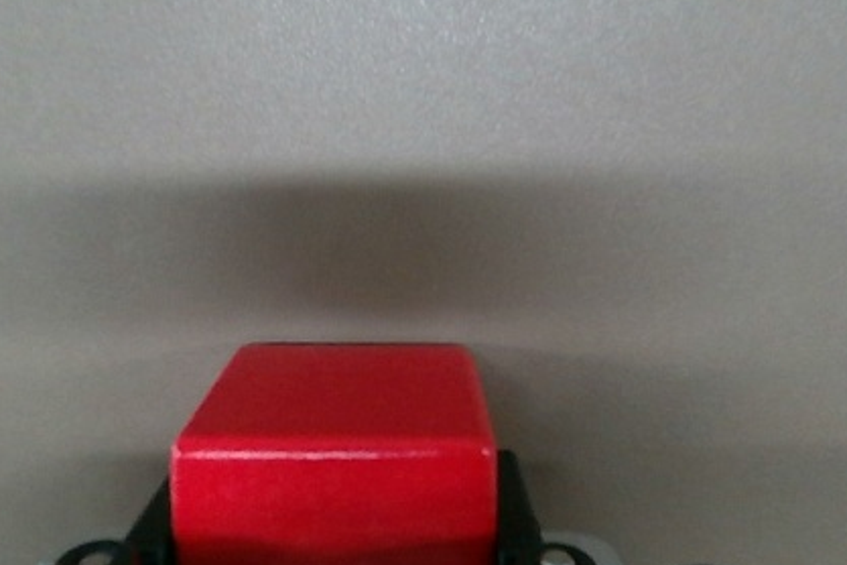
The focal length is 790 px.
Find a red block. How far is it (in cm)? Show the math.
Position in the image: (334, 474)
Edges: (173, 509), (494, 509)
Span in pixels = 494 - 173 = 321 px
Actual span ~ 4.8 cm
Distance = focal length * actual span / span in pixels = 790 * 4.8 / 321 = 11.8 cm
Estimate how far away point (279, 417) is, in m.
0.13
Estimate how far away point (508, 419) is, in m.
0.17
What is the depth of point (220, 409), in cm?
13.0
